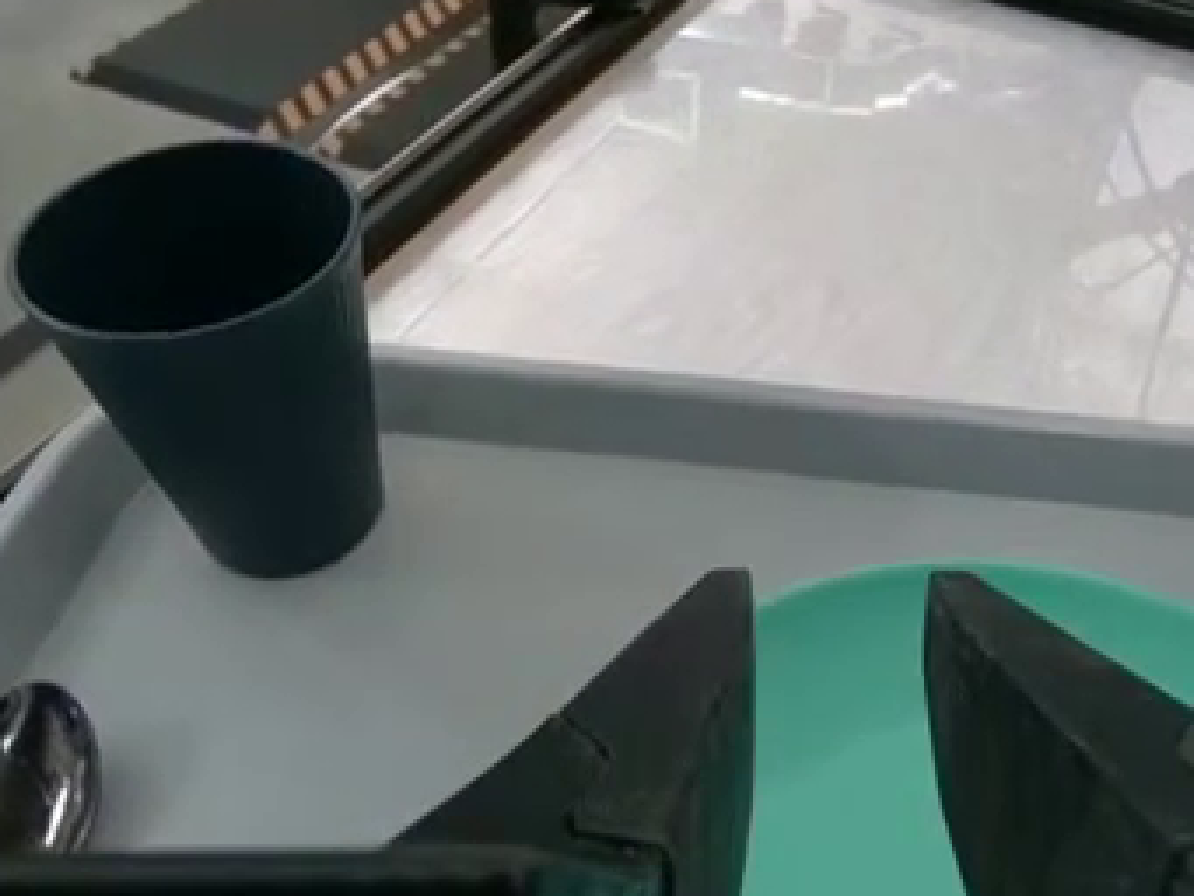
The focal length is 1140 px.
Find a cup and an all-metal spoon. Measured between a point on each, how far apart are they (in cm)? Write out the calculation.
Cup: pixel (215, 355), depth ~ 27.4 cm
All-metal spoon: pixel (15, 778), depth ~ 29.1 cm
Offset across the image ~ 12.4 cm
Depth offset = 29.1 - 27.4 = 1.7 cm
Distance = sqrt(offset across the image**2 + depth offset**2) = sqrt(12.4**2 + 1.7**2) = 12.5 cm
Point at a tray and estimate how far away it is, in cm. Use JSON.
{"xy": [660, 463], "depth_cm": 38.9}
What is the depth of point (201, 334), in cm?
26.9
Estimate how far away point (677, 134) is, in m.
0.540
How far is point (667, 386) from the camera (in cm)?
38.1
